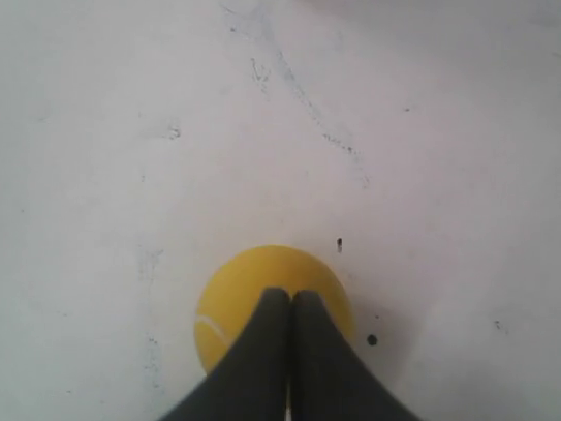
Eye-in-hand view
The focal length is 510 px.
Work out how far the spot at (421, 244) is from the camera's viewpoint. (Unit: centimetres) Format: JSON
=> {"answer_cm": 21.9}
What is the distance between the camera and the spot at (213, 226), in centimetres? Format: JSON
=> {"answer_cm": 23.8}
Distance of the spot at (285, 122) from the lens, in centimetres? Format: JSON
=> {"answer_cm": 23.6}
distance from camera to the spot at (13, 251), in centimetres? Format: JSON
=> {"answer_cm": 25.6}
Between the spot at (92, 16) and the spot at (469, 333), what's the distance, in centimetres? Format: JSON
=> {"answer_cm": 23.5}
